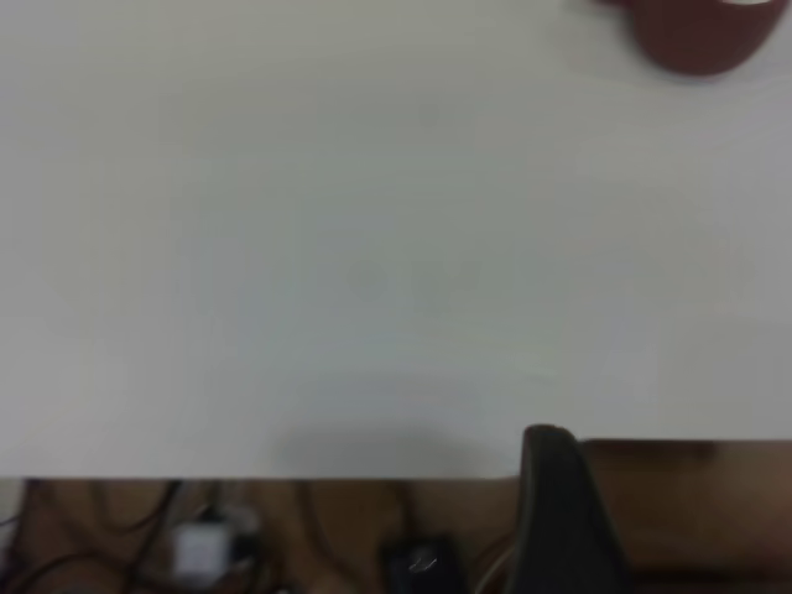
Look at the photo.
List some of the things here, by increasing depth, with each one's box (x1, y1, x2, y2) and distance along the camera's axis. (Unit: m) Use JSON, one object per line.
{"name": "dark red mug", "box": [616, 0, 790, 75], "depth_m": 0.472}
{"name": "white plug", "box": [173, 521, 233, 589], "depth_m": 1.173}
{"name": "black cable", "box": [120, 480, 181, 594], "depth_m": 1.199}
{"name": "black cable", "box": [89, 481, 160, 536], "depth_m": 1.205}

